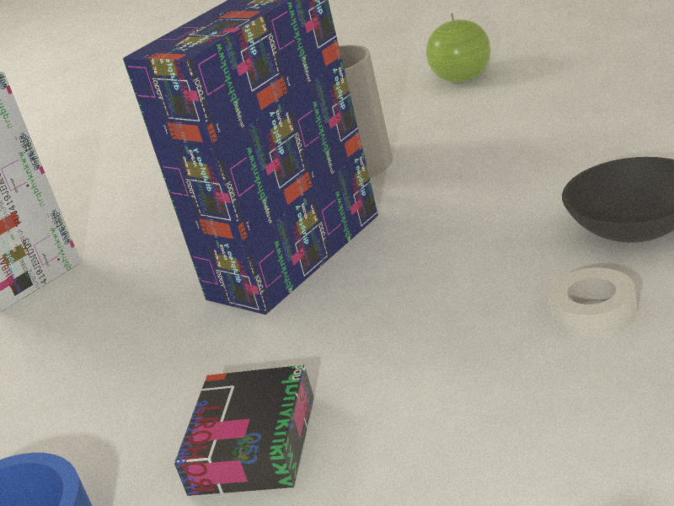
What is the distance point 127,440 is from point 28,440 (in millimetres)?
79

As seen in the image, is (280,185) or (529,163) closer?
(280,185)

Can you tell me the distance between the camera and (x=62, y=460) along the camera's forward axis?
60.8 cm

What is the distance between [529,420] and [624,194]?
0.262 m

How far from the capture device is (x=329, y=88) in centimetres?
80.8

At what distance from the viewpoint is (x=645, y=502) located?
21.38 inches

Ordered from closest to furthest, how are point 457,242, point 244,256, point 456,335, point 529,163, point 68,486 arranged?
point 68,486 → point 456,335 → point 244,256 → point 457,242 → point 529,163

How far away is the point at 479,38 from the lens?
107.0 centimetres

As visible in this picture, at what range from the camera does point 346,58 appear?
96.3cm

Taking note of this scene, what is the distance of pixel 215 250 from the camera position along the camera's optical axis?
0.782 m

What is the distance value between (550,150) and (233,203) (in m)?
0.325

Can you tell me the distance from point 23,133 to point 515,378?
0.472m

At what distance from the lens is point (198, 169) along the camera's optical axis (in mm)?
741

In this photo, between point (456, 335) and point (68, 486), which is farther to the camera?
point (456, 335)

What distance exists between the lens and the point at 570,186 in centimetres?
79.1

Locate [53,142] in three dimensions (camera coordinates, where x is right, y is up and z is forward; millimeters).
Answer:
(-341, 132, 1230)

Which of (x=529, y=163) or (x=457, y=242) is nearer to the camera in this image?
(x=457, y=242)

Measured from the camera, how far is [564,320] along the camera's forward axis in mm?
678

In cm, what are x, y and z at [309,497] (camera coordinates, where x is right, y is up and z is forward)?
(-1.6, -14.4, 60.3)

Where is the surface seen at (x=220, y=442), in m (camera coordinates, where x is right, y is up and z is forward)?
(-0.071, -0.115, 0.621)

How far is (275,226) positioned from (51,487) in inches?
10.30

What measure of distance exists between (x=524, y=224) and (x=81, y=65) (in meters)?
0.885

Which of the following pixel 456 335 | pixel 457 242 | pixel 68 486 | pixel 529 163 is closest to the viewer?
pixel 68 486
